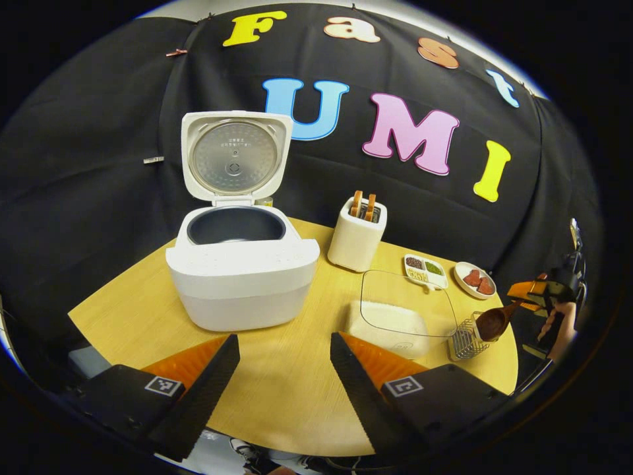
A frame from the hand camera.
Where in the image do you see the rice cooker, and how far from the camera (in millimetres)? [242, 276], 240 millimeters
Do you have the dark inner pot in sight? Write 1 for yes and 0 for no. 1
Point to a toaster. [355, 239]
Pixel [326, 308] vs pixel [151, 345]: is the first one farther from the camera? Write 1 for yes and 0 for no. 1
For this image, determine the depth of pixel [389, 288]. 525 millimeters
